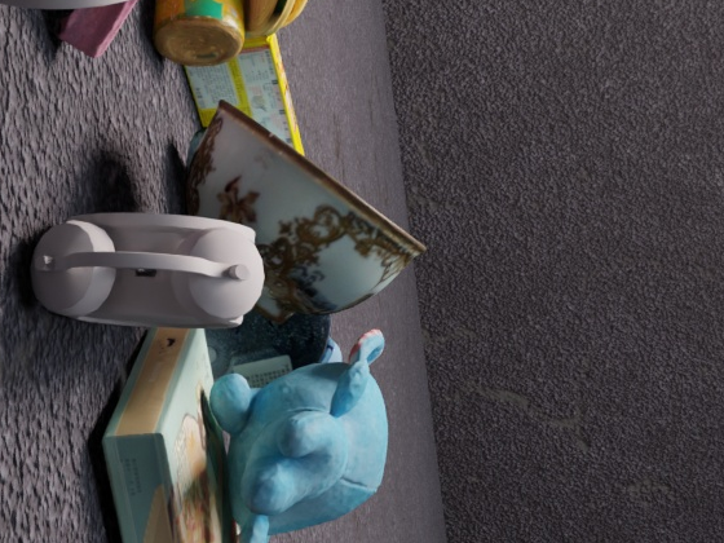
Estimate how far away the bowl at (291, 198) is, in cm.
74.8
